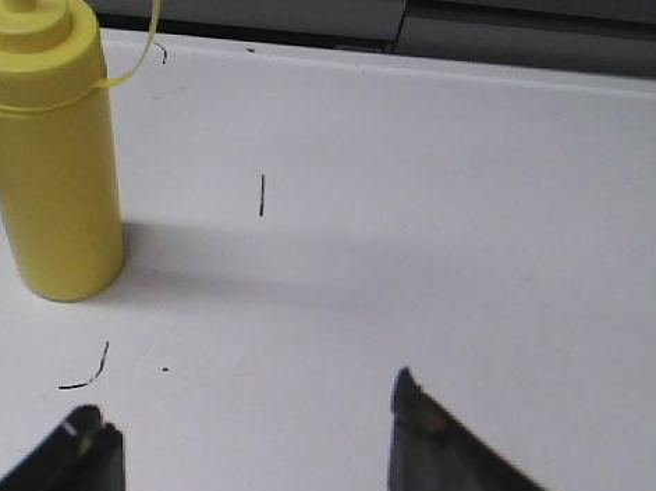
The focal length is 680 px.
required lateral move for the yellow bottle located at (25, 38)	Left.
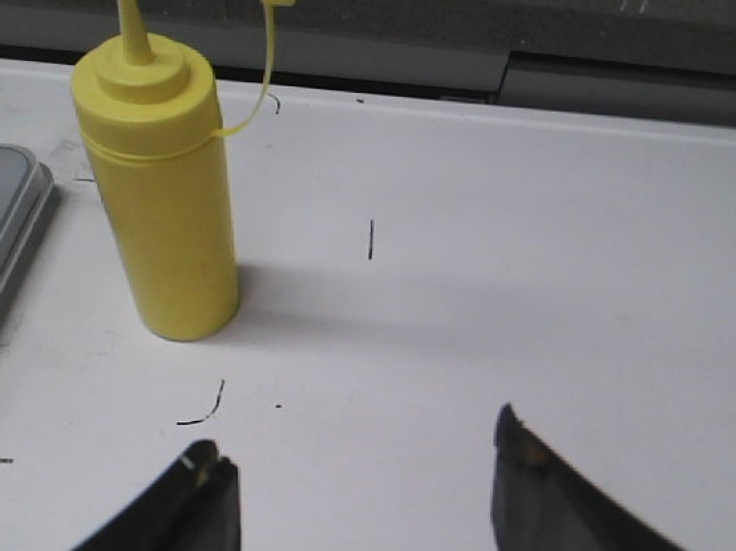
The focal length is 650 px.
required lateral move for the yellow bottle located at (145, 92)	Left.
